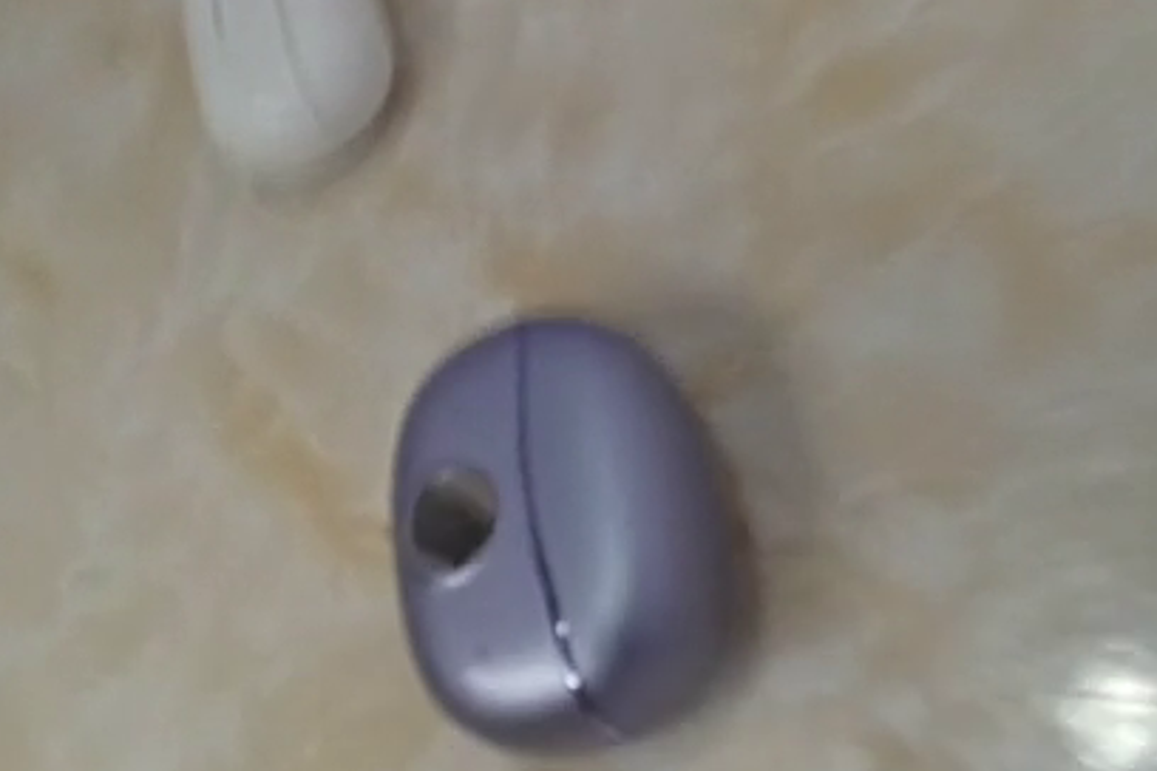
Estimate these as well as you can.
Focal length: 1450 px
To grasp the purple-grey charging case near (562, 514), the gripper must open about 4.7 centimetres.
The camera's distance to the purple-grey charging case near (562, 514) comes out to 18.8 centimetres.
